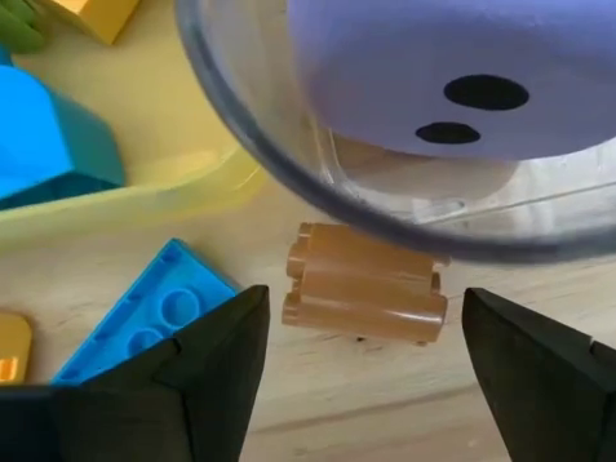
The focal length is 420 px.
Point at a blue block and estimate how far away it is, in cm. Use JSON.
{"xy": [16, 147], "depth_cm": 11.0}
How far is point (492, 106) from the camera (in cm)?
8.3
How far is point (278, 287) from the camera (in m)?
0.14
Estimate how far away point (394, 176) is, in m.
0.14
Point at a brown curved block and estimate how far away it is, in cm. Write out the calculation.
Pixel: (363, 293)
Opposite edges: (287, 270), (441, 295)
Size in pixels = √((441 - 287)² + (295 - 270)²) = 156 px
Actual size ≈ 4.2 cm
Distance = focal length × actual size / size in pixels = 420 × 4.2 / 156 = 11.3 cm
